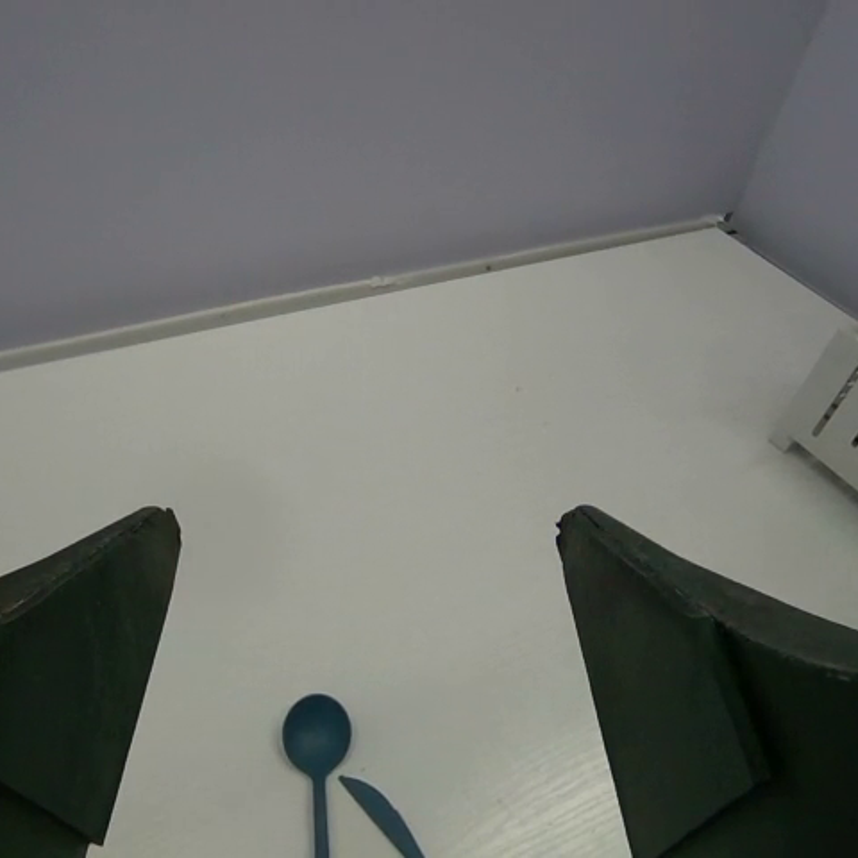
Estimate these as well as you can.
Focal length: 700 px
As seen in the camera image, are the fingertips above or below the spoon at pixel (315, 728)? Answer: In the camera image, the fingertips are above the spoon at pixel (315, 728).
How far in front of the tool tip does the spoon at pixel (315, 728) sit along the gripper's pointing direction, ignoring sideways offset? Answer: Estimated 4.9 centimeters.
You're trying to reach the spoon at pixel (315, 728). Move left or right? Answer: The spoon at pixel (315, 728)? left.
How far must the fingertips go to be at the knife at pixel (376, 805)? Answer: It's 31.9 centimeters.
